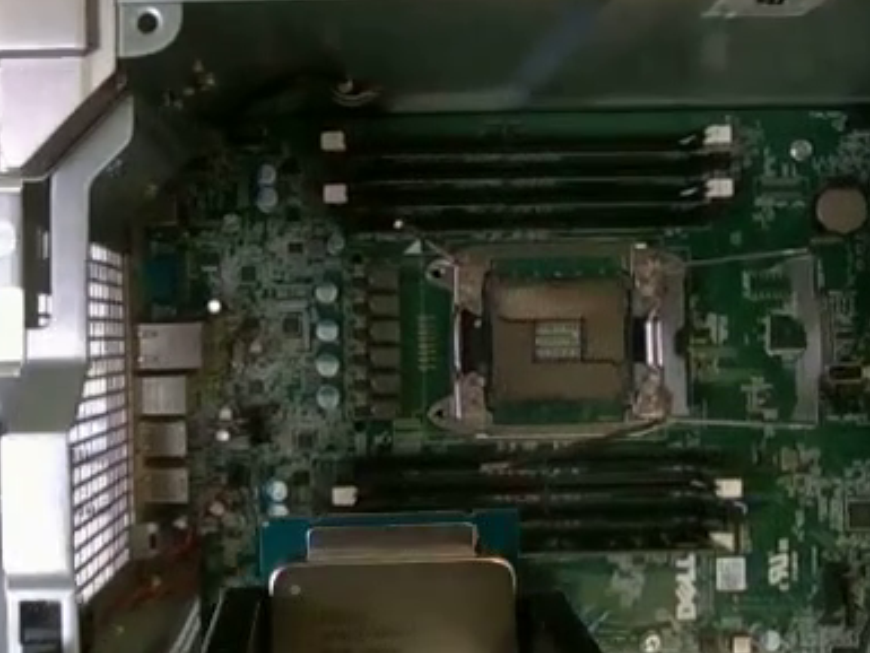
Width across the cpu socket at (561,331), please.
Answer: ~8.7 cm
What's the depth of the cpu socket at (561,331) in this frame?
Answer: ~35.2 cm
